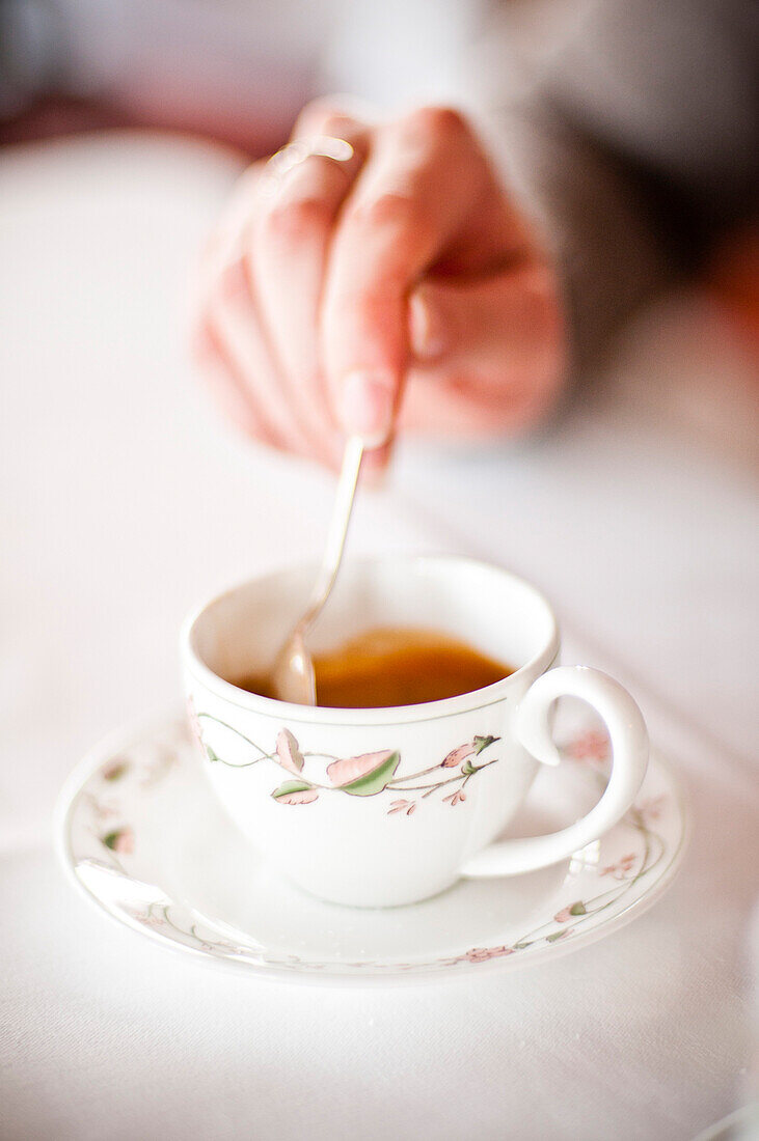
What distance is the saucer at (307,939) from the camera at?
11.9 inches
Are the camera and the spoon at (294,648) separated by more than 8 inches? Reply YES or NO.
YES
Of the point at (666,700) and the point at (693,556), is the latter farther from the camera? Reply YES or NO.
YES
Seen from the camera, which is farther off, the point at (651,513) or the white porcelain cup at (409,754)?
the point at (651,513)
